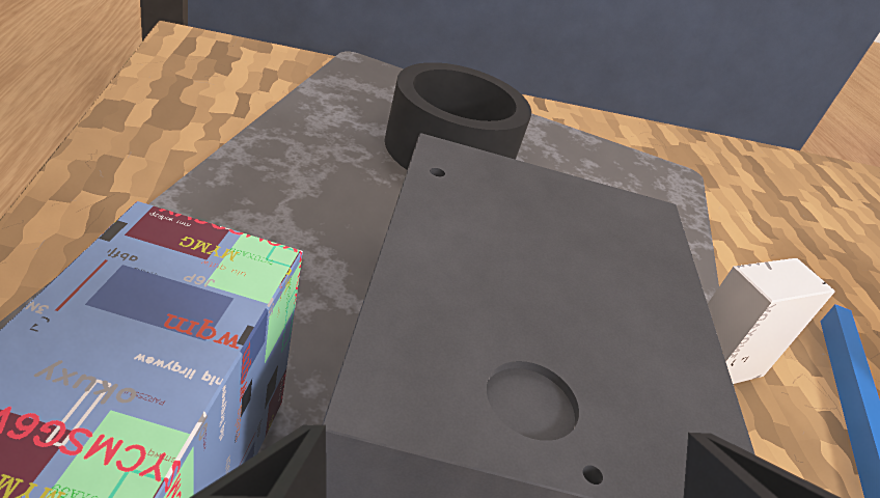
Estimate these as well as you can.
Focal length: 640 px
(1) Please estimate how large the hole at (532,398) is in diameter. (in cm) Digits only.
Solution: 3
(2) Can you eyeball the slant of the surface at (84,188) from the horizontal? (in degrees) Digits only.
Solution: 0
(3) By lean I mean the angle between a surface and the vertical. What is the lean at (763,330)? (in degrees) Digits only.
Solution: 0
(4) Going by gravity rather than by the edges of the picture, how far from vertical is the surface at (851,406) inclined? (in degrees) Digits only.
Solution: 0
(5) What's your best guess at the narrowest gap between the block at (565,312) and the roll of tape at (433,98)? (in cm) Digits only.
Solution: 8
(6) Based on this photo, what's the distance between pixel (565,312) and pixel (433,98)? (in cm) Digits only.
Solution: 28
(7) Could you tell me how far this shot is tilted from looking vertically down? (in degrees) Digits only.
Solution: 53
